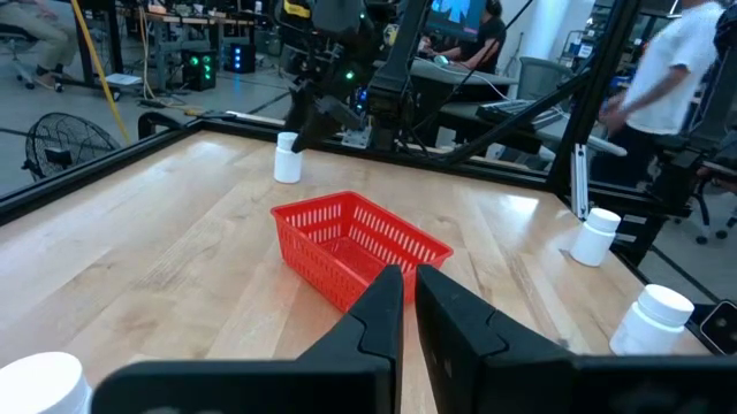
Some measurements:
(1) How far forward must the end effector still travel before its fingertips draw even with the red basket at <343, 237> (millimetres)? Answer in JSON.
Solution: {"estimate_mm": 314}
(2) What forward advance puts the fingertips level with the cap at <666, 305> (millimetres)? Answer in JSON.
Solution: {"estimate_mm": 166}
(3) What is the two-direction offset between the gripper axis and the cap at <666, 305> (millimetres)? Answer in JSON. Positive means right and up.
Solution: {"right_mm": 234, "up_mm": -123}
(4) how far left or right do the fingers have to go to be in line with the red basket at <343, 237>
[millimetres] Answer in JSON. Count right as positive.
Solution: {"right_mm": -45}
